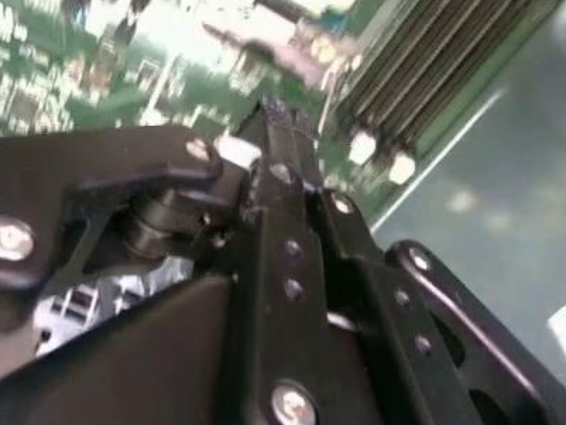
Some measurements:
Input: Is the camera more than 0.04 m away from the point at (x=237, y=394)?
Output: Yes
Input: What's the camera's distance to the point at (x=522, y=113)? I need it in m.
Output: About 0.21 m
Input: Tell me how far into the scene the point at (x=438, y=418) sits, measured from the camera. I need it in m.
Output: About 0.07 m
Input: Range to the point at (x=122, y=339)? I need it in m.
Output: About 0.07 m
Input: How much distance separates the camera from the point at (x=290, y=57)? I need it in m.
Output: About 0.22 m
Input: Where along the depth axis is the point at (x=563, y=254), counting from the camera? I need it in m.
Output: About 0.17 m
